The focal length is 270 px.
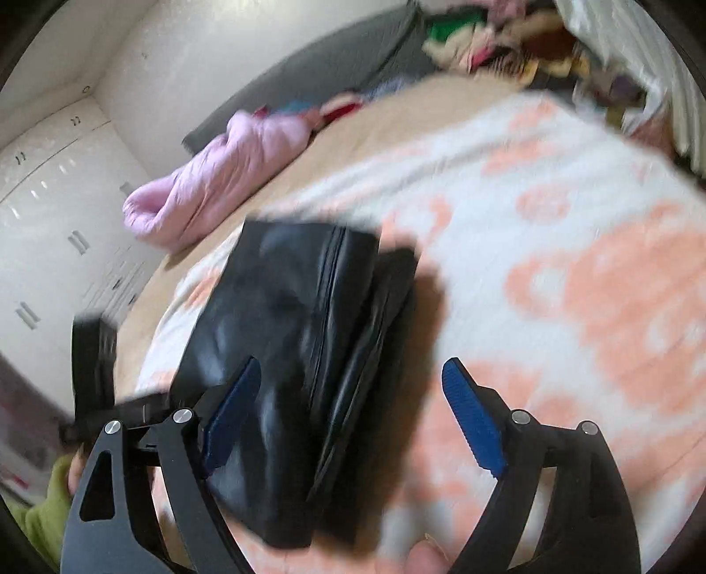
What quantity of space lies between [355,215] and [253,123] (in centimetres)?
88.1

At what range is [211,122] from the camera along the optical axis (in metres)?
1.64

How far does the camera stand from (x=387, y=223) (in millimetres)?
356

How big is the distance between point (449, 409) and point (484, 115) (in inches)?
23.78

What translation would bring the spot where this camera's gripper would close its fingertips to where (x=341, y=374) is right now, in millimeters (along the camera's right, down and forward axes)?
(-7, 14, 25)

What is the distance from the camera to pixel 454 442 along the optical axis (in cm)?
14.4

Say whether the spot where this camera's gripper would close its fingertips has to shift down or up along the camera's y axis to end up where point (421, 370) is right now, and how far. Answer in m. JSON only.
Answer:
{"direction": "down", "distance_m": 0.026}

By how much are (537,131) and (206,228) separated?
1121 millimetres

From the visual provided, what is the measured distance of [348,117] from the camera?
1231 millimetres

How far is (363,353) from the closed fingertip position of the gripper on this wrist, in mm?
32

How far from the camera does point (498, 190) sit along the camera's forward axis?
0.928ft

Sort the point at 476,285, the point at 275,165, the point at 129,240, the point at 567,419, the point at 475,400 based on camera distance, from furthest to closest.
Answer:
1. the point at 129,240
2. the point at 275,165
3. the point at 476,285
4. the point at 567,419
5. the point at 475,400

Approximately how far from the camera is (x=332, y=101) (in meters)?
1.44

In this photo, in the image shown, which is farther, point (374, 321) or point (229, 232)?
point (229, 232)

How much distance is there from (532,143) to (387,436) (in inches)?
17.34

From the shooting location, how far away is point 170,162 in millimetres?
1931

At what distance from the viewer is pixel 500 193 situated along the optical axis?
0.28 metres

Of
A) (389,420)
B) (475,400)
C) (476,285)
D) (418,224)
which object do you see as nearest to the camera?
(475,400)

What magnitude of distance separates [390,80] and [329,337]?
1824 millimetres

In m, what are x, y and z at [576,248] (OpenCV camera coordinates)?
(0.203, -0.037, 0.179)

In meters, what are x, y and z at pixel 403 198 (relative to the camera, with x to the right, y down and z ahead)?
(0.076, -0.132, 0.376)

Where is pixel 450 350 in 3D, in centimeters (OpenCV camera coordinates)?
(7.6, 4.7, 19.5)

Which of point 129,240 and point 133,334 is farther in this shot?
point 129,240

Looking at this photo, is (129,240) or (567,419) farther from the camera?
(129,240)

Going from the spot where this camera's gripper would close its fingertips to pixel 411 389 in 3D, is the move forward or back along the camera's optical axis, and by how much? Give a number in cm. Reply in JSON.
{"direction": "forward", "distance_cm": 6.0}

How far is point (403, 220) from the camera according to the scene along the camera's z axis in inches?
13.51

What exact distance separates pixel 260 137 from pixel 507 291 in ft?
3.56
